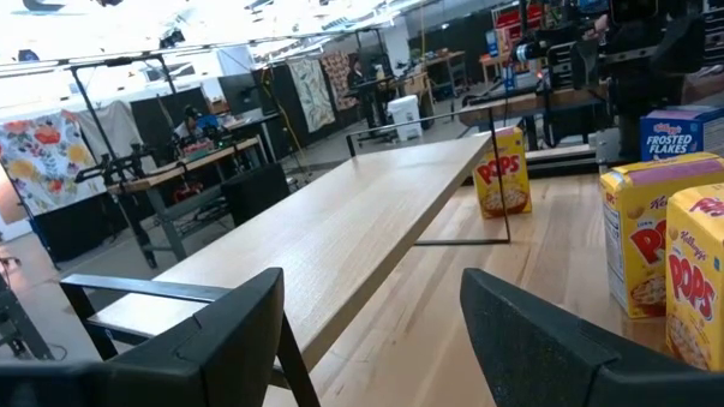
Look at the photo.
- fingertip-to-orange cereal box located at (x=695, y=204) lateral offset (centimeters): right by 20.1
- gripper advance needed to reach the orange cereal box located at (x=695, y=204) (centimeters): 12.4
